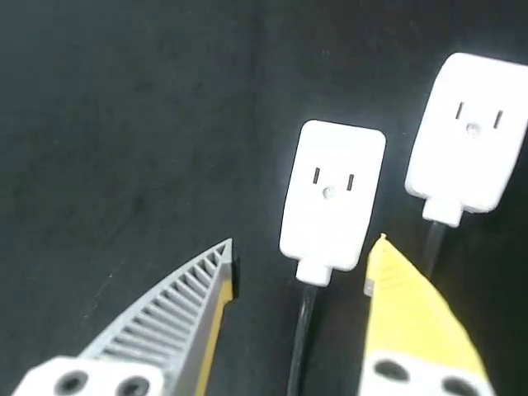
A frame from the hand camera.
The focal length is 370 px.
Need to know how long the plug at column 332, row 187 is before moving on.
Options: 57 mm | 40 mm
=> 57 mm
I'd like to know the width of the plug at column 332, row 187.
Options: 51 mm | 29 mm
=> 29 mm
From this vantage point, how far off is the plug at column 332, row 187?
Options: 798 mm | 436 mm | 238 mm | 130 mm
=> 130 mm
